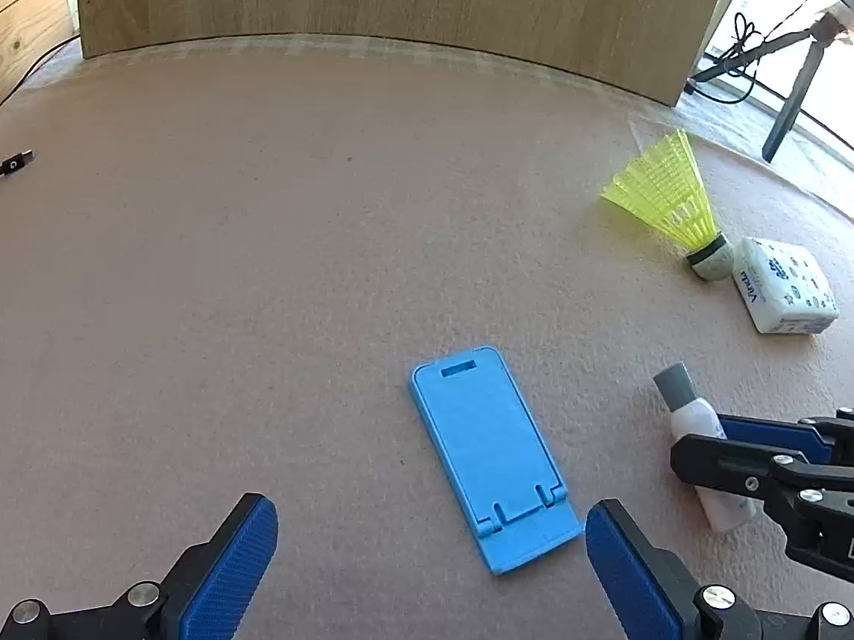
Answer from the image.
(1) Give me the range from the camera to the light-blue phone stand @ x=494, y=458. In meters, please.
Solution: 0.154 meters.
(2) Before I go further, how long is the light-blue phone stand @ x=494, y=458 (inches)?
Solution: 3.1 inches.
